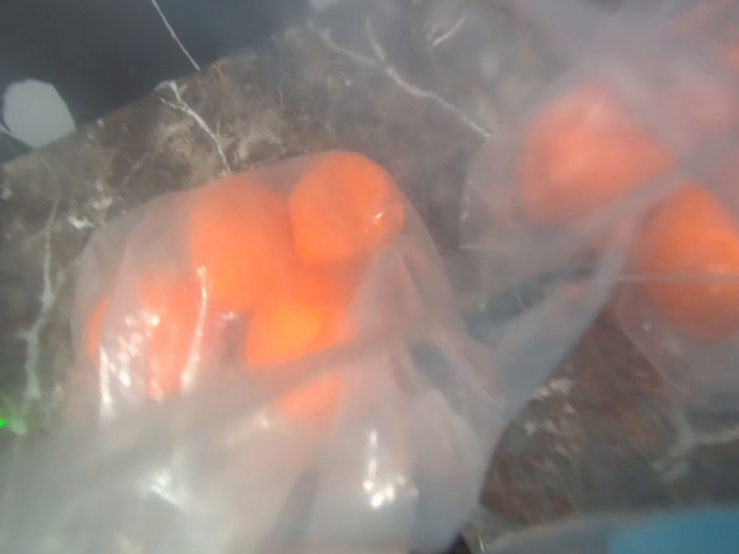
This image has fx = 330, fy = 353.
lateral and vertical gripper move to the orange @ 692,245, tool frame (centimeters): 14.9 to the right, then 4.1 up
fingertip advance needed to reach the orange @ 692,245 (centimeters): 8.0
